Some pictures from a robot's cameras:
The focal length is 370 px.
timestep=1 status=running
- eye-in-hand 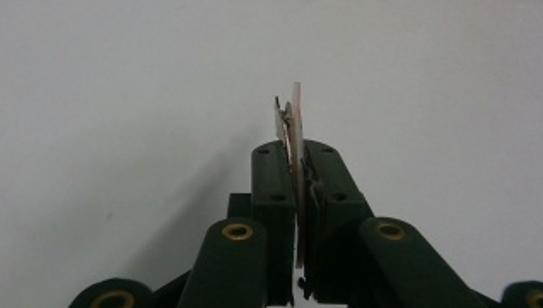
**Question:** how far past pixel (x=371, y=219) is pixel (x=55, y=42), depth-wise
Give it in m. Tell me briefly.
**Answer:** About 0.091 metres further away.

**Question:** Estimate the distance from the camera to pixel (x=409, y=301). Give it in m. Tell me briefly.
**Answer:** 0.057 metres from the camera.

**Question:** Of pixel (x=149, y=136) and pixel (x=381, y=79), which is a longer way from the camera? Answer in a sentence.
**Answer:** Pixel (x=381, y=79) is farther.

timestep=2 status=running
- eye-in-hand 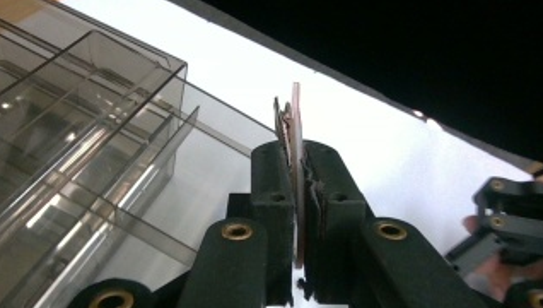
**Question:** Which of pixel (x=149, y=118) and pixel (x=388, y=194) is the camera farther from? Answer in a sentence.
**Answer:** Pixel (x=388, y=194) sits farther back.

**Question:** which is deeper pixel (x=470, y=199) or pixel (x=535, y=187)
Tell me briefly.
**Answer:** Probably pixel (x=470, y=199).

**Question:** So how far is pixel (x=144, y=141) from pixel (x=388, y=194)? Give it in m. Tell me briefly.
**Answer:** Around 0.212 metres, point to point.

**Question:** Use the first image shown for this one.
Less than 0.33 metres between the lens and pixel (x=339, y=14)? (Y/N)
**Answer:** Y.

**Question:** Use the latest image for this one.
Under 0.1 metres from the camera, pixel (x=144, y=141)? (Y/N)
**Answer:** N.

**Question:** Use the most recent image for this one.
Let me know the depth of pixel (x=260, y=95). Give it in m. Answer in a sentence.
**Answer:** That's 0.345 metres.

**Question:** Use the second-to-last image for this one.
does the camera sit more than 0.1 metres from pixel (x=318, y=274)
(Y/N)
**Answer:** N.

